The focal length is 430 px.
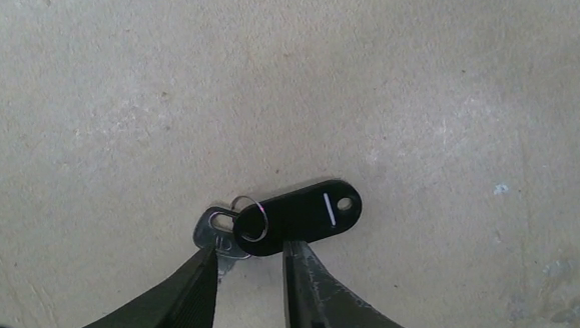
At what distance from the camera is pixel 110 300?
172mm

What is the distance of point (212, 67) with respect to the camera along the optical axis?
14.7 cm

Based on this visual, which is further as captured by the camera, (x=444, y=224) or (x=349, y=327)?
(x=444, y=224)

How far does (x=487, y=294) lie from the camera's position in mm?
175

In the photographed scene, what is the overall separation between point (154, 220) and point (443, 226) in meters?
0.111

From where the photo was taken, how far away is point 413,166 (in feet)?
0.520

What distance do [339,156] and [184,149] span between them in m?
0.056

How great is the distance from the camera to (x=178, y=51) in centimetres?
14.5

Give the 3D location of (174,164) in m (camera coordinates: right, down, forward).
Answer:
(-0.042, 0.000, 0.156)

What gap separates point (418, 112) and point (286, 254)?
0.221 ft

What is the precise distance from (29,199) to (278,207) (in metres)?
0.095

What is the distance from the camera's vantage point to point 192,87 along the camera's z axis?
149 millimetres

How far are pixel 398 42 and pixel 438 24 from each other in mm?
14

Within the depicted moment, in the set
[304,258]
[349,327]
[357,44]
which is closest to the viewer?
[349,327]

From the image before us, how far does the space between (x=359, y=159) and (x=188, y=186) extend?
63mm

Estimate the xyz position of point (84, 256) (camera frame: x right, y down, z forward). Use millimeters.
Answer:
(-81, 37, 166)

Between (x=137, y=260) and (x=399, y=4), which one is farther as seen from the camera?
(x=137, y=260)

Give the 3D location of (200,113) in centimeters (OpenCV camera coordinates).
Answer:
(-3.1, -1.8, 15.1)

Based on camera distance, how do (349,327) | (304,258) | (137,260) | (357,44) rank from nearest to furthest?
(349,327), (304,258), (357,44), (137,260)

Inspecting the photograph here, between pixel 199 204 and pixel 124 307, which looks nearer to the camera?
pixel 124 307

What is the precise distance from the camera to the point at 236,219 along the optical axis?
157mm

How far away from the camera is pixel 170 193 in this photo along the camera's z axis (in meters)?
0.159

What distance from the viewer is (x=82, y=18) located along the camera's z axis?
14.2 centimetres
